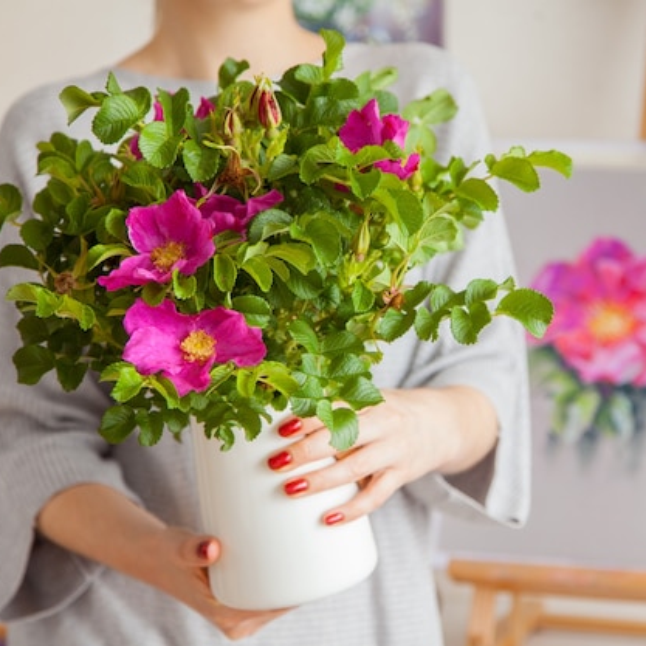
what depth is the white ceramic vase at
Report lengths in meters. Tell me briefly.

Somewhere near 1.56 metres.

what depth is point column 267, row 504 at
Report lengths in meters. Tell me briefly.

Somewhere near 1.56 metres.

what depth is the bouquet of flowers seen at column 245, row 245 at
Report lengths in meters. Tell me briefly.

Somewhere near 1.42 metres.

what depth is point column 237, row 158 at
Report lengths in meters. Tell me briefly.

Somewhere near 1.46 metres.

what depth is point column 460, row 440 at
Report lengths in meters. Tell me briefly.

Somewhere near 1.74 metres.

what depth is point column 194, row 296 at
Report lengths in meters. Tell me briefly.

Somewhere near 1.42 metres.

